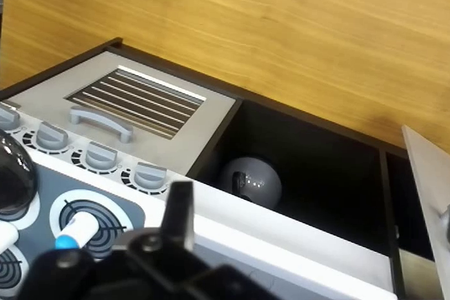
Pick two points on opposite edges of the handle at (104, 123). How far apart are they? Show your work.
Real size ≈ 10.0 cm
Edge pixels: (70, 110), (131, 134)
Apparent size = √((131 − 70)² + (134 − 110)²) = 66 px
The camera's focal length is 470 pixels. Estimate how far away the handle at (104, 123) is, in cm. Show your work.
Depth = focal length × real size ÷ apparent size = 470 × 10.0 ÷ 66 = 71.2 cm
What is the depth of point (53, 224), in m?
0.623
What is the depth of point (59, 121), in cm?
69.8
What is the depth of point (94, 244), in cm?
62.0
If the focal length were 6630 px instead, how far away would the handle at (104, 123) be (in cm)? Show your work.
Depth = focal length × real size ÷ apparent size = 6630 × 10.0 ÷ 66 = 1004.5 cm
